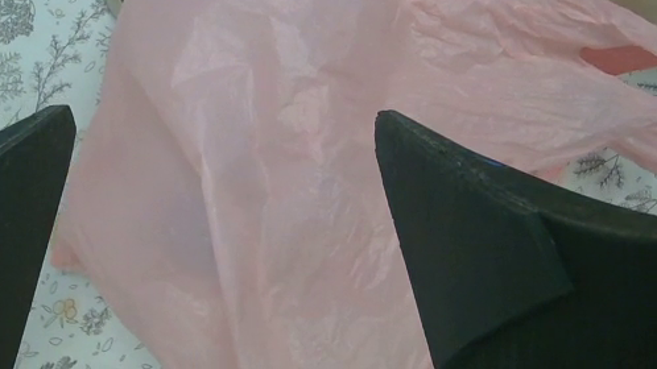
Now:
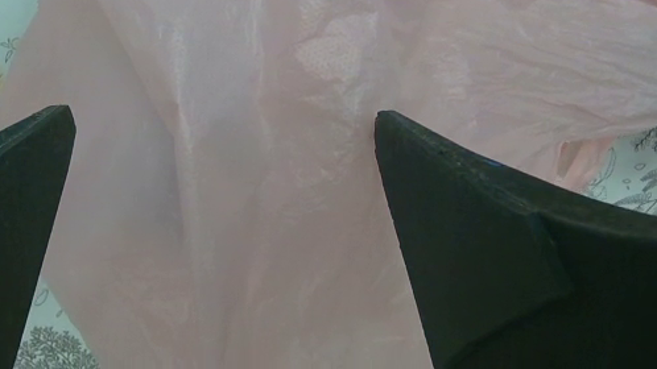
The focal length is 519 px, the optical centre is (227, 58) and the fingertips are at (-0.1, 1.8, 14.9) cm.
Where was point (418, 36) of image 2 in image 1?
[375, 100]
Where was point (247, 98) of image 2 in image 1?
[248, 148]
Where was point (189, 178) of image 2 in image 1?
[210, 209]
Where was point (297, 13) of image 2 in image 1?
[276, 90]
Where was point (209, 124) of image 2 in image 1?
[223, 167]
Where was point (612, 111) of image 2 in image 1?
[543, 144]
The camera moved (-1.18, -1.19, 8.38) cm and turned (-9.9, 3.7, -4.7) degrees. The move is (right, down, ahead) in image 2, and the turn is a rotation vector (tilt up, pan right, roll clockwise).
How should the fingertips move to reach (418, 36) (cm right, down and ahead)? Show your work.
Same point in image 1: (375, 100)
Lens distortion: small
With the camera's turn undone = (375, 100) rotated by (9.9, -3.7, 4.7) degrees = (339, 21)
Disparity in x = 339 − 418 = -79 px
Pixels from centre = 339 − 227 = 112 px
Depth = (focal length × move right − pixels from centre × move ahead) ÷ disparity = (519 × (-1.18) − 112 × 8.38) ÷ (-79) = (-612.42 − 938.56) ÷ (-79) = -1550.98 ÷ (-79) = 19.6 cm
Right of the camera = (x − centre x) × depth ÷ focal length = (418 − 227) × 19.6 ÷ 519 = 7.2 cm
Down from the camera = (y − centre y) × depth ÷ focal length = (36 − 58) × 19.6 ÷ 519 = -0.8 cm
From the fingertips = (right, down, depth) − fingertips = (7.2, -0.8, 19.6) − (-0.1, 1.8, 14.9) = (7.3, -2.6, 4.7) cm
Between the fingers? no
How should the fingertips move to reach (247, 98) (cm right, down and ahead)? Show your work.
Same point in image 1: (248, 148)
Lens distortion: small
With the camera's turn undone = (248, 148) rotated by (9.9, -3.7, 4.7) degrees = (211, 58)
Disparity in y = 58 − 98 = -40 px
Pixels from centre = 58 − 58 = 0 px
Depth = (focal length × move down − pixels from centre × move ahead) ÷ disparity = (519 × (-1.19) − 0 × 8.38) ÷ (-40) = (-617.61 − 0) ÷ (-40) = -617.61 ÷ (-40) = 15.4 cm
Right of the camera = (x − centre x) × depth ÷ focal length = (247 − 227) × 15.4 ÷ 519 = 0.6 cm
Down from the camera = (y − centre y) × depth ÷ focal length = (98 − 58) × 15.4 ÷ 519 = 1.2 cm
From the fingertips = (right, down, depth) − fingertips = (0.6, 1.2, 15.4) − (-0.1, 1.8, 14.9) = (0.7, -0.6, 0.5) cm
Between the fingers? maybe
